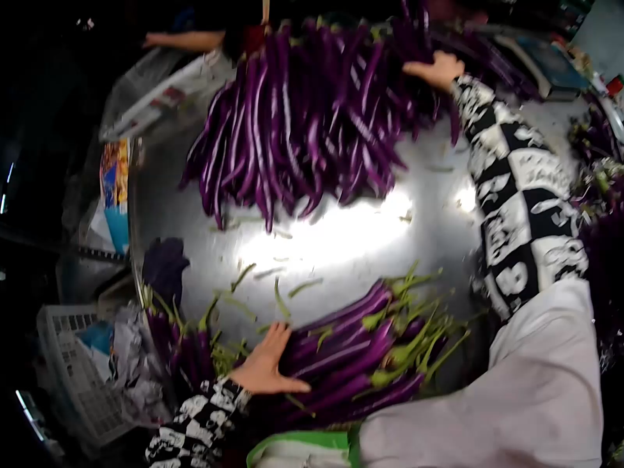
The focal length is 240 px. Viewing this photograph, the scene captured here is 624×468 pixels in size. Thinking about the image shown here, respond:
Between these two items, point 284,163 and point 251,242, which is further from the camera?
point 251,242

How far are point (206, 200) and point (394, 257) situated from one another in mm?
439

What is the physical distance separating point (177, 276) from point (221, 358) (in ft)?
0.769

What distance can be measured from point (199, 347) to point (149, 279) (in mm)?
222

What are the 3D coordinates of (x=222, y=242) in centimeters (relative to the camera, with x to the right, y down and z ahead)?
(-21.3, 2.0, 54.5)

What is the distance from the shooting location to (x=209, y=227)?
1.825 feet

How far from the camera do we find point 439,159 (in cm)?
47.8

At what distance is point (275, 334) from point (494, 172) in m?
0.455

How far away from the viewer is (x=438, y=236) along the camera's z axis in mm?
462

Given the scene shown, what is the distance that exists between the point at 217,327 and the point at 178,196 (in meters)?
0.372

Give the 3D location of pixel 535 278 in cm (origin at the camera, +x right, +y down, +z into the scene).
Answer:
(17.0, 3.5, 12.2)

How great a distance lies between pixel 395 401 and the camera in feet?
0.977

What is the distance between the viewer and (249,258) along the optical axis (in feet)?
1.724

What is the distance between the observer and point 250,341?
49.0 cm

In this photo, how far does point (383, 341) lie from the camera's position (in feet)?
1.017

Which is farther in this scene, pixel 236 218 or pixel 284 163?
pixel 236 218

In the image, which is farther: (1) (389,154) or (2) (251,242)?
(2) (251,242)

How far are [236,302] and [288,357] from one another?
0.177 m

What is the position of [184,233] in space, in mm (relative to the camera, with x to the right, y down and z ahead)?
(-339, -1, 570)

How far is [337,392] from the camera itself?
330 mm

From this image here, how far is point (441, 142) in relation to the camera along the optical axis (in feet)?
1.580
